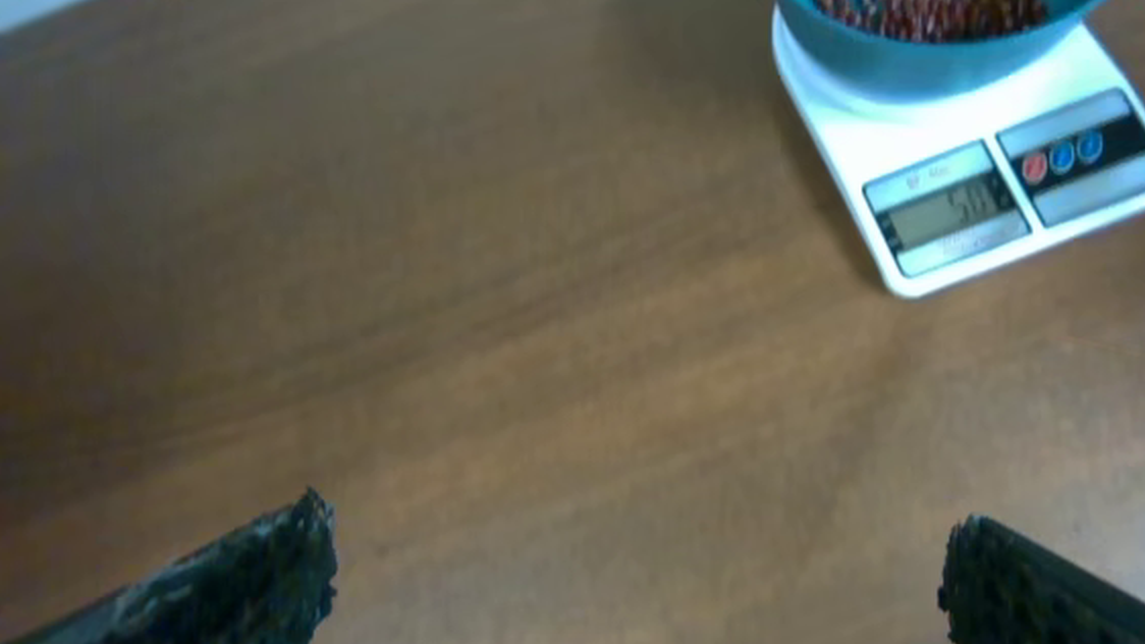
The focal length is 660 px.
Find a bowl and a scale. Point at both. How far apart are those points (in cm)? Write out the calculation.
Bowl: at (905, 70), depth: about 28.9 cm
Scale: at (983, 172), depth: about 33.4 cm
Offset in the image plane: about 6.7 cm
Depth offset = 33.4 - 28.9 = 4.5 cm
Total distance = sqrt(offset in the image plane^2 + depth offset^2) = sqrt(6.7^2 + 4.5^2) = 8.1 cm
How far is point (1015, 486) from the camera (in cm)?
30.2
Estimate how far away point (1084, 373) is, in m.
0.312
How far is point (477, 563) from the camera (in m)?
0.332
